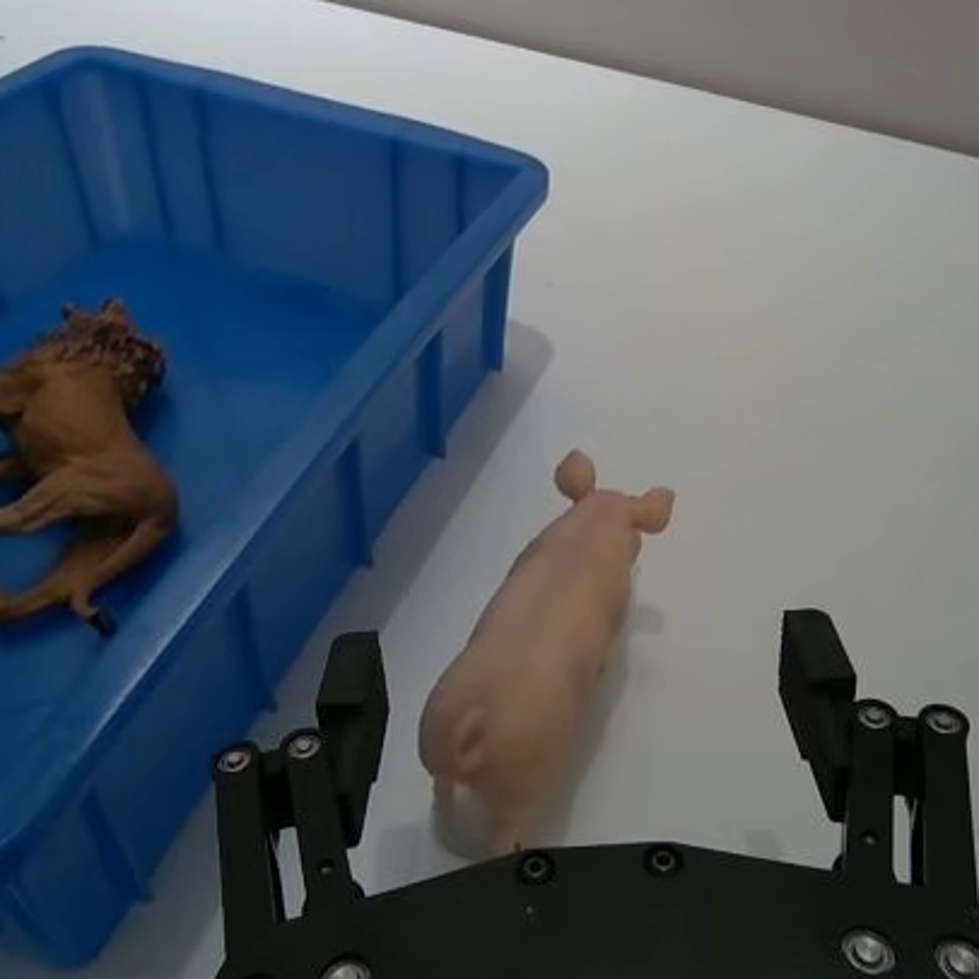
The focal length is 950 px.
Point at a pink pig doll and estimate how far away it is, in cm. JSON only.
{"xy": [538, 647], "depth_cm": 19.4}
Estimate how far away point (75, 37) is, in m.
0.500
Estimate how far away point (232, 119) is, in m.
0.318
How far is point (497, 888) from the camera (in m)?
0.110
